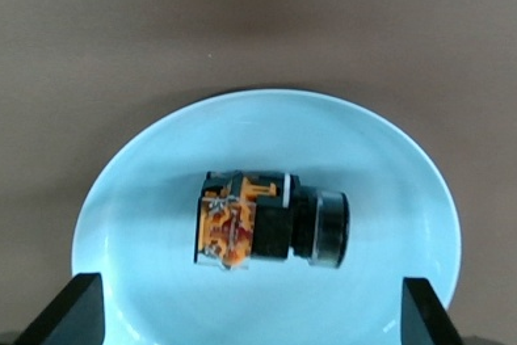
With respect to the gripper, is the saucer @ (392, 168) located on the left or on the right?
(A) right
(B) left
=> A
In this picture, how far from the camera is the saucer @ (392, 168)?
(A) 11.2 cm
(B) 24.7 cm
=> B
Is the switch @ (268, 221) positioned less than 7.5 cm from the arm's fingertips?
(A) Yes
(B) No
=> A
vertical offset, wrist-cam image, gripper line to the saucer @ (392, 168)
=> up 1.9 cm
